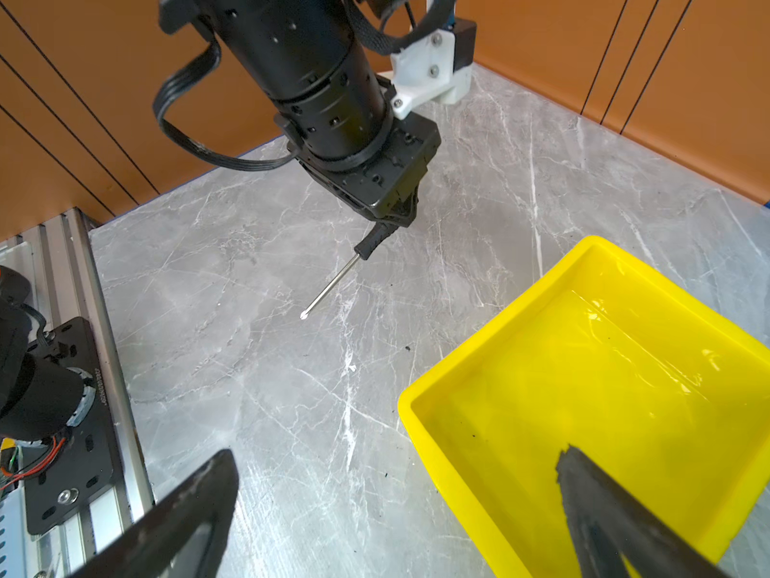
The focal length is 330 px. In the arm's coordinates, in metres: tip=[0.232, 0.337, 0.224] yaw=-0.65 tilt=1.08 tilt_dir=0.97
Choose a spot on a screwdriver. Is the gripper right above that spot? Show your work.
Screwdriver: pixel (371, 244)
Spot straight below the gripper: (414, 501)
Error right in the image: about -0.030 m
Error up in the image: about 0.178 m
Image right, in the arm's axes = (cos(yaw), sin(yaw)) = (cos(-0.65), sin(-0.65)) = (0.796, -0.605)
Image up, in the arm's axes = (-sin(yaw), cos(yaw)) = (0.605, 0.796)
Move = error right * image right + error up * image up = -0.030 * (0.796, -0.605) + 0.178 * (0.605, 0.796) = (0.084, 0.160) m
Target = tip + move = (0.232, 0.337) + (0.084, 0.160) = (0.316, 0.497) m
Distance to move = sqrt(0.084^2 + 0.160^2) = 0.181 m
Lined up (within 0.02 m)? 0.181 >= 0.02, so no
